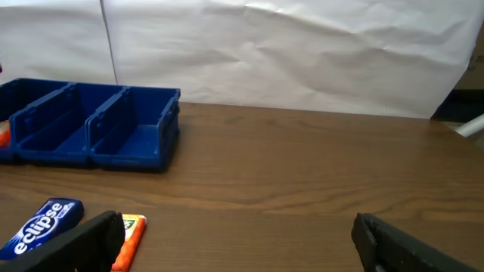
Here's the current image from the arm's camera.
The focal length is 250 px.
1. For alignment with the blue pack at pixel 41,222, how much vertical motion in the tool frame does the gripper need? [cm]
down: 12.5cm
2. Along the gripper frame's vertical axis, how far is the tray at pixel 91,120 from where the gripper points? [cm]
down: 6.7cm
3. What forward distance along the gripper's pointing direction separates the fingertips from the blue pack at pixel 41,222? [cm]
about 10.7cm
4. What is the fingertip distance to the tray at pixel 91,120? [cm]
about 32.6cm
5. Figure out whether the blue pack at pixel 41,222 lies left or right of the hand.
left
